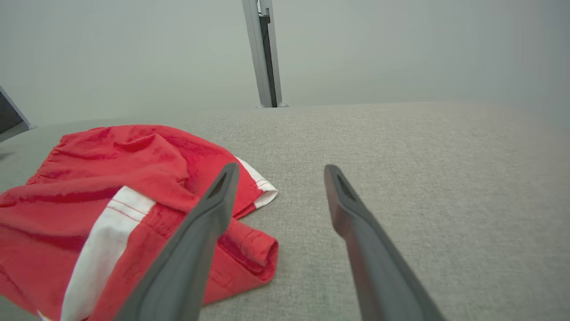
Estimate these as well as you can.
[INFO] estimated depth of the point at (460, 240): 0.154 metres.
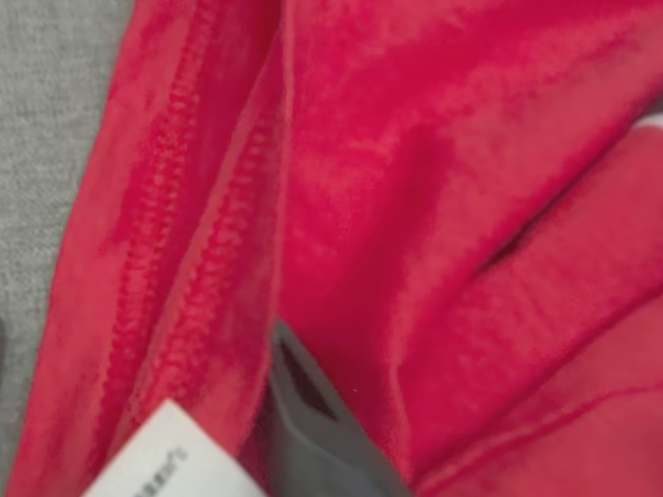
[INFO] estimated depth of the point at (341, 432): 0.082 metres.
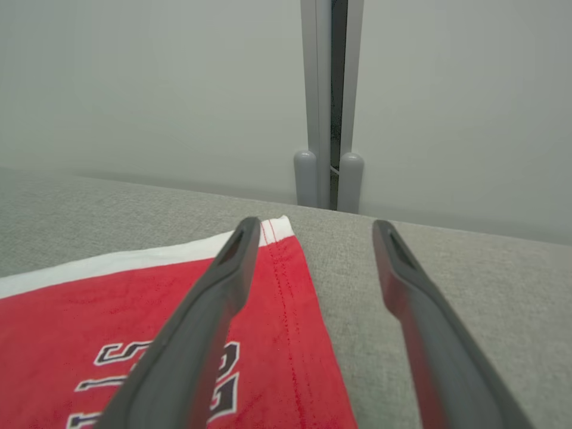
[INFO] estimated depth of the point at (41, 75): 0.516 metres.
